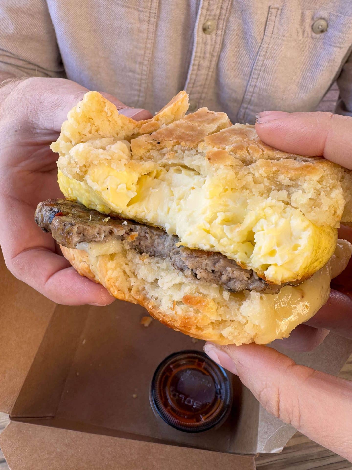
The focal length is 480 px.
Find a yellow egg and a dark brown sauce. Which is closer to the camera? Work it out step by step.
Yellow egg: pixel (210, 217), depth ~ 15.5 cm
Dark brown sauce: pixel (190, 392), depth ~ 25.2 cm
Comparison: 15.5 < 25.2
Closer: yellow egg
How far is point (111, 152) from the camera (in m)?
0.162
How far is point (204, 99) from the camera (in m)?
0.263
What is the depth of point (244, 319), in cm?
16.1
